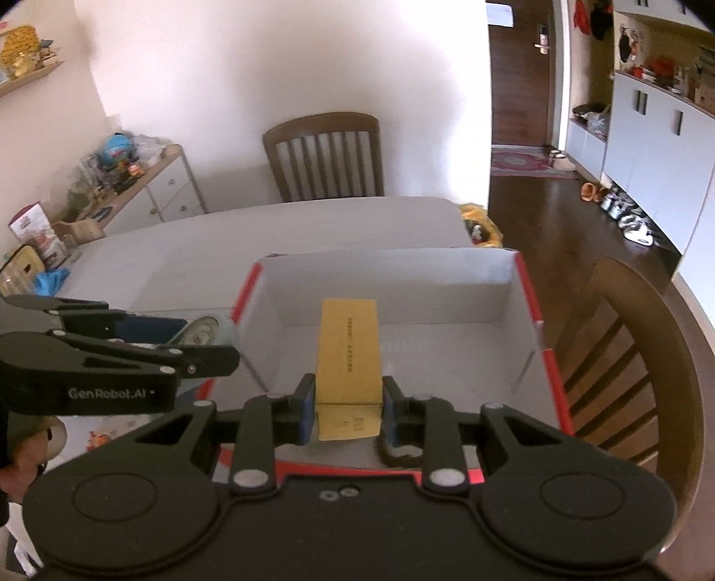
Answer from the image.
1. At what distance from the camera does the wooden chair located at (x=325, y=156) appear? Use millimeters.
Maybe 1239mm.
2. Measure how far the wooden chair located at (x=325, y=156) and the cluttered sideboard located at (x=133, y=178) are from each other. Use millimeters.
Roughly 788mm in a straight line.
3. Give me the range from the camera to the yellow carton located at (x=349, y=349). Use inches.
Roughly 5.6in.
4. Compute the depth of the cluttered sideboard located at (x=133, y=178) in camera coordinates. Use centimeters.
That's 104.3cm.
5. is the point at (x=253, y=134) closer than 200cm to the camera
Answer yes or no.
Yes
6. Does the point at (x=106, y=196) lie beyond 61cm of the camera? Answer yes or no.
Yes
